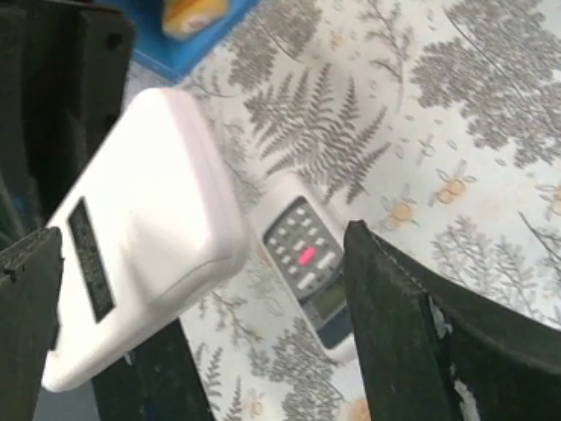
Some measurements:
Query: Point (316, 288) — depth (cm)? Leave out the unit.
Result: 38.6
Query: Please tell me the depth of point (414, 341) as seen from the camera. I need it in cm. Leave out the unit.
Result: 10.4
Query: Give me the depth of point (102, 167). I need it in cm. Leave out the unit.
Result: 17.2
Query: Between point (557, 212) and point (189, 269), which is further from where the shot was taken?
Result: point (557, 212)
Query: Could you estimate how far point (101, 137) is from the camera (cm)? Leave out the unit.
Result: 22.6
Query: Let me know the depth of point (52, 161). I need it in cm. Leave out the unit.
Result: 23.3
